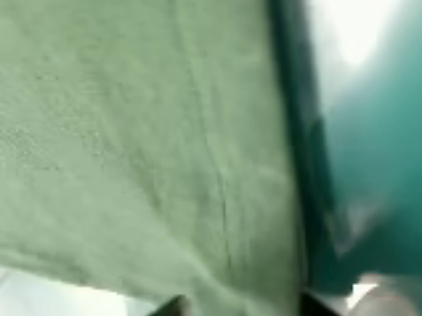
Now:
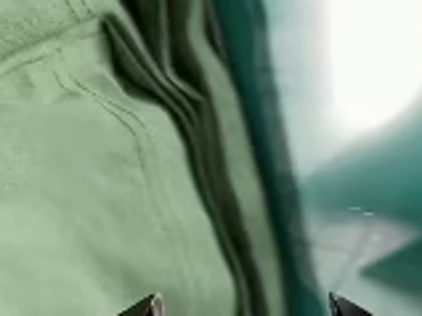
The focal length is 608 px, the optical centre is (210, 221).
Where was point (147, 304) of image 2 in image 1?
on the gripper
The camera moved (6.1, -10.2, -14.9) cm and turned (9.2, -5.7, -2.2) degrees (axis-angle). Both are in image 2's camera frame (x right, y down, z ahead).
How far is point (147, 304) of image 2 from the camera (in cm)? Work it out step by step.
Same point in image 1: it moves with the camera, so can't triangulate
Estimated depth ≈ 16.0 cm
